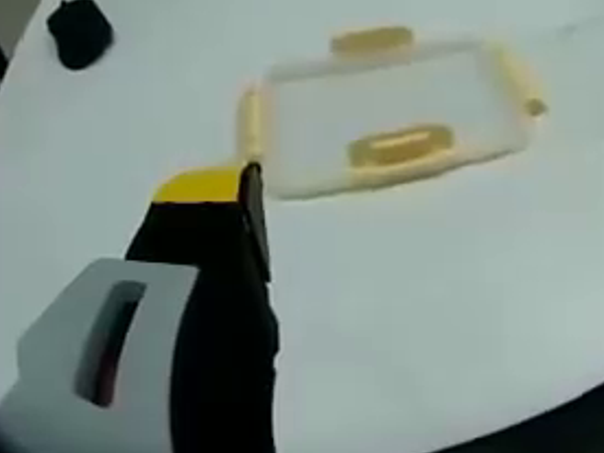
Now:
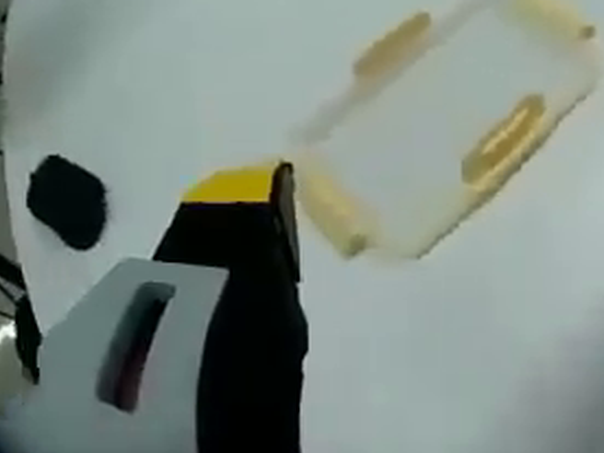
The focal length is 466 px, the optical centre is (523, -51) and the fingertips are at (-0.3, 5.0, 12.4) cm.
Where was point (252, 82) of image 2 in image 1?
[263, 23]
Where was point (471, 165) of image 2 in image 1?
[357, 151]
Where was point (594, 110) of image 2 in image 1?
[503, 170]
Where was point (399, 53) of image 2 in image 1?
[375, 52]
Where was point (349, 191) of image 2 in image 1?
[275, 128]
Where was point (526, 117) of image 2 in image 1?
[425, 140]
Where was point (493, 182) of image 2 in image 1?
[379, 179]
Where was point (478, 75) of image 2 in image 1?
[425, 97]
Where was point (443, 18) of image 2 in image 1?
[426, 42]
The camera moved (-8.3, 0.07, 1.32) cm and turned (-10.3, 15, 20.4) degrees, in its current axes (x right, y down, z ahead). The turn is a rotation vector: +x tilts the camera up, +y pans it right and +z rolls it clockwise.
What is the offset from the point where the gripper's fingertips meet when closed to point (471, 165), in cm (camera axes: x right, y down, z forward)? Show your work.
Same point in image 1: (357, 151)
Lens distortion: significant, but it mostly cancels in the depth
With the camera's turn undone = (357, 151) rotated by (10.3, -15, -20.4) degrees = (298, 143)
Parallax in x = 298 - 471 = -173 px
Pixels from centre = 298 - 523 = -225 px
Depth = (focal length * move right - pixels from centre * move ahead) / parallax = (466 * (-8.3) - (-225) * 1.32) / (-173) = (-3867.8 - (-297)) / (-173) = -3570.8 / (-173) = 20.6 cm
Right of the camera: about -2.5 cm
Down from the camera: about 10.4 cm
From the fingertips = (right, down, depth) - fingertips = (-2.5, 10.4, 20.6) - (-0.3, 5.0, 12.4) = (-2.2, 5.4, 8.2) cm
Between the fingers? no
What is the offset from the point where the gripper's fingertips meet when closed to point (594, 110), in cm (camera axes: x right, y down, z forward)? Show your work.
Same point in image 1: (503, 170)
Lens distortion: significant, but it mostly cancels in the depth
With the camera's turn undone = (503, 170) rotated by (10.3, -15, -20.4) degrees = (447, 94)
Parallax in x = 447 - 594 = -147 px
Pixels from centre = 447 - 523 = -76 px
Depth = (focal length * move right - pixels from centre * move ahead) / parallax = (466 * (-8.3) - (-76) * 1.32) / (-147) = (-3867.8 - (-100.32)) / (-147) = -3767.48 / (-147) = 25.6 cm
Right of the camera: about 4.1 cm
Down from the camera: about 9.3 cm
From the fingertips = (right, down, depth) - fingertips = (4.1, 9.3, 25.6) - (-0.3, 5.0, 12.4) = (4.4, 4.3, 13.2) cm
Between the fingers? no
